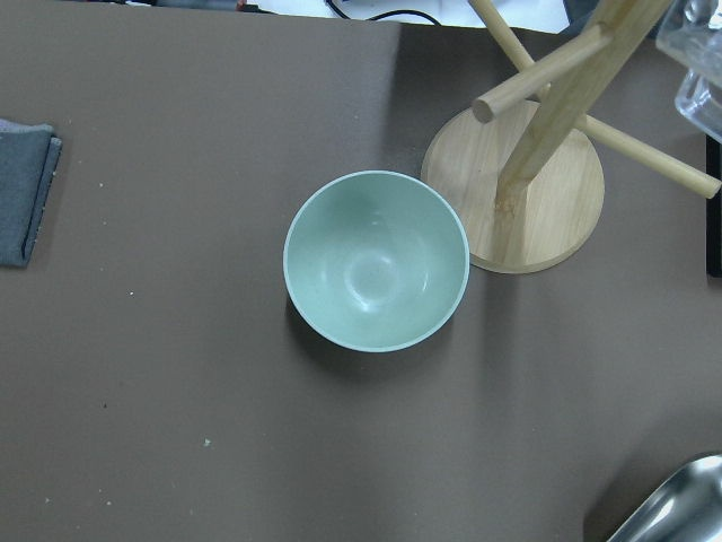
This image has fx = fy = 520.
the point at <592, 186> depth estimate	42.7 centimeters
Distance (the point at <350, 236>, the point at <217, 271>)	11.7 centimeters
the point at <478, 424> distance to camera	40.5 centimeters
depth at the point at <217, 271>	43.8 centimeters
